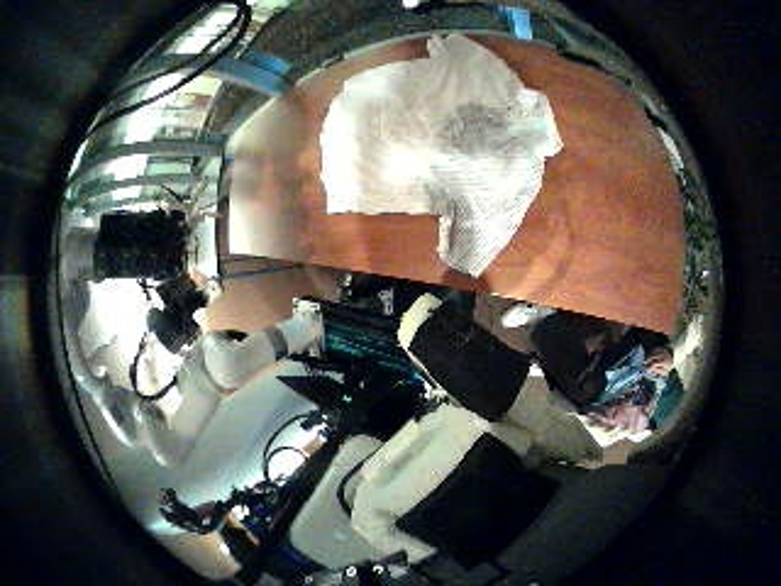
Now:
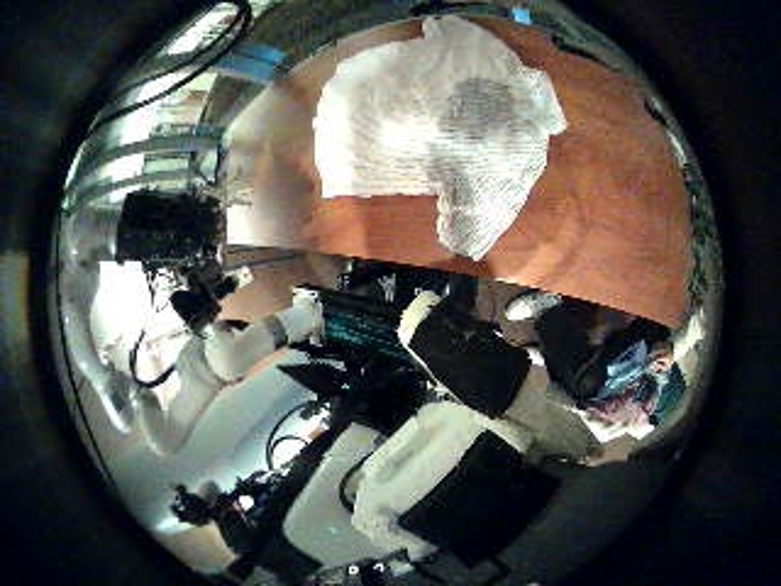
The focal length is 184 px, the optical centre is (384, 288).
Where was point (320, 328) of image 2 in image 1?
[321, 340]
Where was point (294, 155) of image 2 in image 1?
[299, 168]
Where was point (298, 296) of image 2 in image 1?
[300, 308]
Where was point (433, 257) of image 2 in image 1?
[432, 272]
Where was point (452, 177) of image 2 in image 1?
[453, 196]
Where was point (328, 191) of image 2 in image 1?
[332, 206]
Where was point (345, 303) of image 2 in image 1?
[345, 316]
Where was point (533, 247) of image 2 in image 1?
[528, 264]
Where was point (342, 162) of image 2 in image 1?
[347, 178]
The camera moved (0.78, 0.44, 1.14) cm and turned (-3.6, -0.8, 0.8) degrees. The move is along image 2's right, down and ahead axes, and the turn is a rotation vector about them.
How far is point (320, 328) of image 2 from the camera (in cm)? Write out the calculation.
In image 1: (321, 340)
Lens distortion: small
Corrected for the turn = (321, 340) rotated by (3.6, 0.8, -0.8) degrees = (325, 328)
Shift in x = 325 - 320 = 5 px, too small to triangulate
Estimated depth ≈ 54.7 cm
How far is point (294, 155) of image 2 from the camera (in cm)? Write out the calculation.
In image 1: (299, 168)
Lens distortion: too large to triangulate
Estimated depth ≈ 37.6 cm
